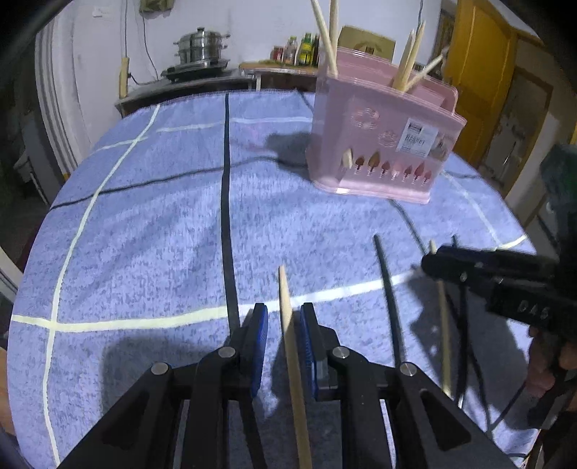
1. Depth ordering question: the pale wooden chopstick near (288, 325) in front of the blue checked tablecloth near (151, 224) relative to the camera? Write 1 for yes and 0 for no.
1
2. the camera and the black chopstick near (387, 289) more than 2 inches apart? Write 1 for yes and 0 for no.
1
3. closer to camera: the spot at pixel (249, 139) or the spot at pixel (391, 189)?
spot at pixel (391, 189)
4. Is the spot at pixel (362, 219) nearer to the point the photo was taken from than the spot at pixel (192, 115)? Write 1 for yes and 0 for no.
1
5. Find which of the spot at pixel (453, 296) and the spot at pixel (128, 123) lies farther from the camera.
spot at pixel (128, 123)
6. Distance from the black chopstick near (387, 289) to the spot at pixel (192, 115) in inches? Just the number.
16.0
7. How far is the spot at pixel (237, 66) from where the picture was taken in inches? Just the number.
38.2
